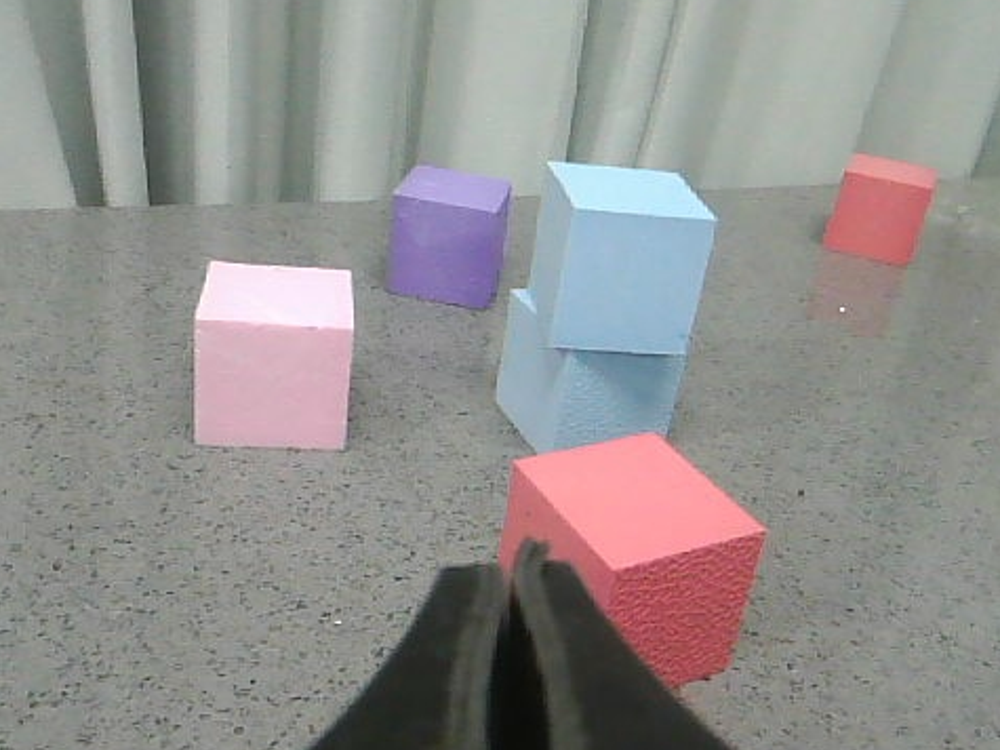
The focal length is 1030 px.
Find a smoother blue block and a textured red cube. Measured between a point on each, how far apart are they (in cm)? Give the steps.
Smoother blue block: pixel (622, 232), depth ≈ 40.1 cm
Textured red cube: pixel (664, 548), depth ≈ 31.2 cm
Offset in the image plane ≈ 10.9 cm
Depth offset = 40.1 - 31.2 = 8.9 cm
Straight-line distance = sqrt(offset in the image plane^2 + depth offset^2) = sqrt(10.9^2 + 8.9^2) = 14.1 cm
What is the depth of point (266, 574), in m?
0.368
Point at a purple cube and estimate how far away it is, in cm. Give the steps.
Pixel: (449, 215)
Edge pixels: (436, 299), (457, 172)
Apparent span = sqrt((457 - 436)^2 + (299 - 172)^2) = 129 px
Physical span ≈ 7.6 cm
Depth = focal length * physical span / apparent span = 1030 * 7.6 / 129 = 60.7 cm
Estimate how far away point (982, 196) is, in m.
0.942
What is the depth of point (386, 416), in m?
0.473
